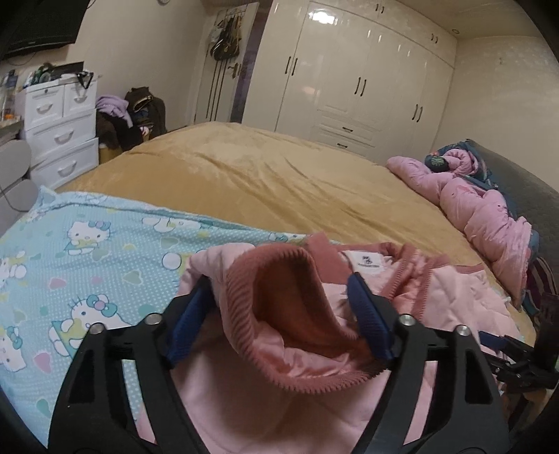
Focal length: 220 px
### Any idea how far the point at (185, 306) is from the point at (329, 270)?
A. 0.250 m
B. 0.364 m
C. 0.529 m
A

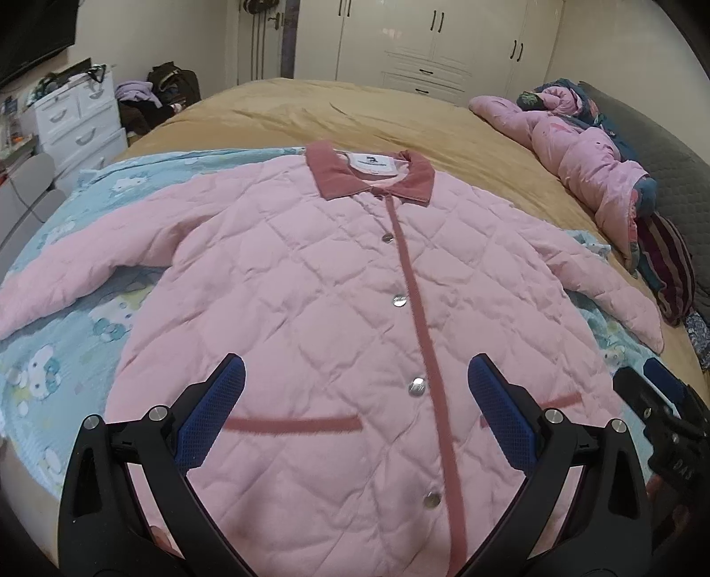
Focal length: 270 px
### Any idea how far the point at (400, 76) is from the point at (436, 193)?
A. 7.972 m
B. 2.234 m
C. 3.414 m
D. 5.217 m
B

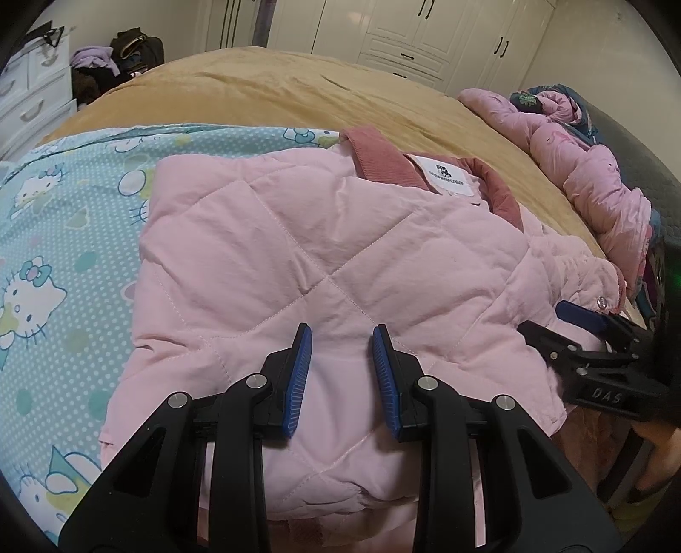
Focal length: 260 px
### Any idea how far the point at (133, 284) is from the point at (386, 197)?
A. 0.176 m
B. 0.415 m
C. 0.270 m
A

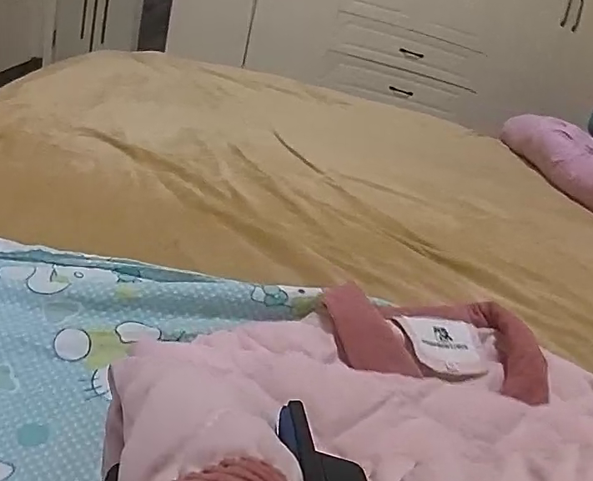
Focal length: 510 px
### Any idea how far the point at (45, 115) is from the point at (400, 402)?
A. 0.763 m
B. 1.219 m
A

